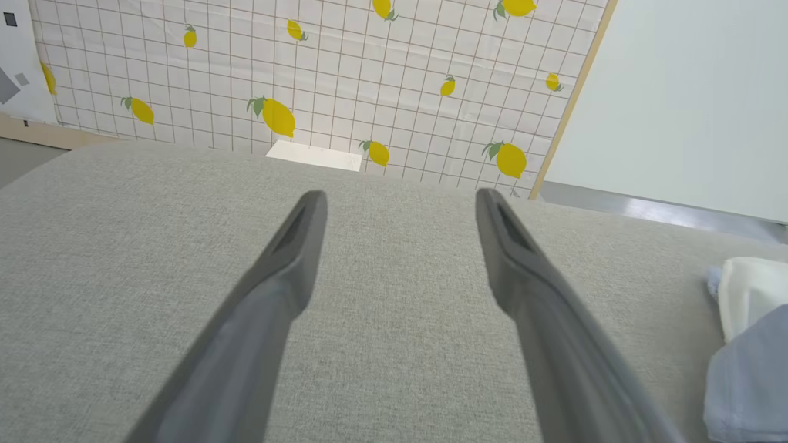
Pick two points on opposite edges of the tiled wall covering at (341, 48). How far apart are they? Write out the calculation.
Physical span ~ 124.6 cm
Opposite edges: (30, 2), (573, 84)
Apparent span = sqrt((573 - 30)**2 + (84 - 2)**2) = 549 px
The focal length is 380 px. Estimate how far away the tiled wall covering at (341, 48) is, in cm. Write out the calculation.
Distance = focal length * physical span / apparent span = 380 * 124.6 / 549 = 86.2 cm
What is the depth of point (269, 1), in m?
0.801
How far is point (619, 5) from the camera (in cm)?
92.9
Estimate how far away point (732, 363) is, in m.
0.212
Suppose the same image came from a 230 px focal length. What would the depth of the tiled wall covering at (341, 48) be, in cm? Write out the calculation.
Distance = focal length * physical span / apparent span = 230 * 124.6 / 549 = 52.2 cm
